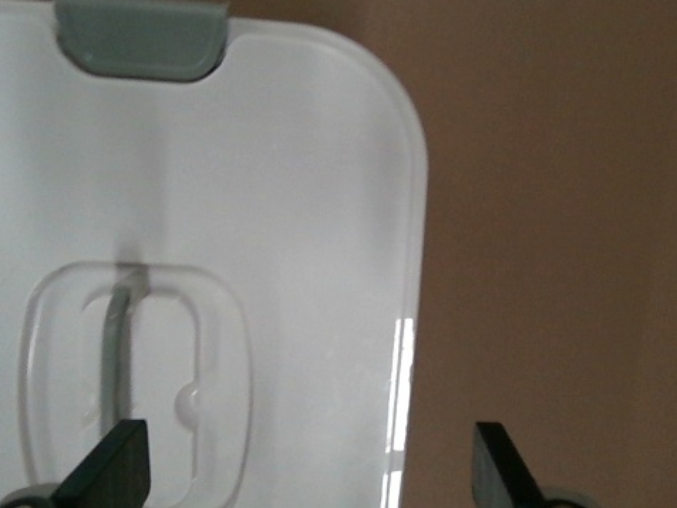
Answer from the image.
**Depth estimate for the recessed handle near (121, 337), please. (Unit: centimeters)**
23.1 cm.

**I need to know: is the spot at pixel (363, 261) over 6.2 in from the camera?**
Yes.

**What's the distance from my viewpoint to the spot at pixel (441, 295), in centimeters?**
39.8 cm.

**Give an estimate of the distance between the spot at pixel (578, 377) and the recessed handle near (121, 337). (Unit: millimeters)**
335 mm.

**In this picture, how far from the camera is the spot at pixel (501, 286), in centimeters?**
40.1 cm.

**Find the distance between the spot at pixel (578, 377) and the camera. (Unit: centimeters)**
41.7 cm.

